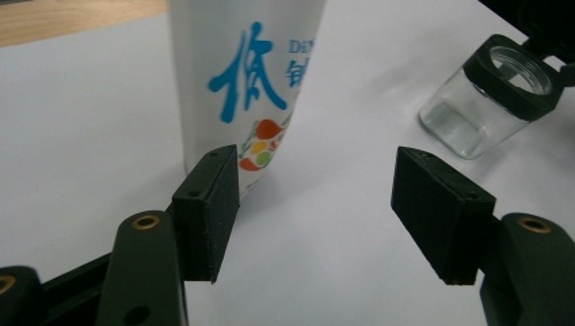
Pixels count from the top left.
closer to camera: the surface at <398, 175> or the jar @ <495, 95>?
The surface at <398, 175>.
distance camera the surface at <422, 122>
294 mm.
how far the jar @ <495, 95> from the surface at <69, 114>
323 mm.
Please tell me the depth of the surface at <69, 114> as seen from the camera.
208 mm.
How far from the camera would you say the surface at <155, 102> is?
232 mm.
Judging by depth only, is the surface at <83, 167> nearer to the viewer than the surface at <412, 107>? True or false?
True.
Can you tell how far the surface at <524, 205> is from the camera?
275 mm.
